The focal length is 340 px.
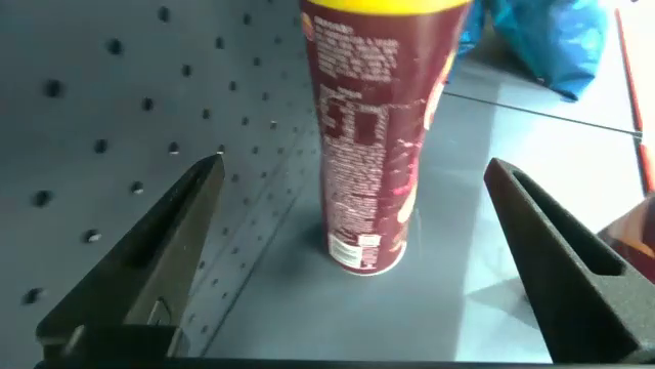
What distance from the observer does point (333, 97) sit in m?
0.132

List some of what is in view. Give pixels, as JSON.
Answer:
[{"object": "back chip can", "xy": [369, 154]}]

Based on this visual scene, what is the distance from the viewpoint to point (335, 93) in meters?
0.129

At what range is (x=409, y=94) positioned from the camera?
125mm

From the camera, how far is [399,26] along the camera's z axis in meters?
0.102

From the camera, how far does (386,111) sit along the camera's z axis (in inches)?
5.07
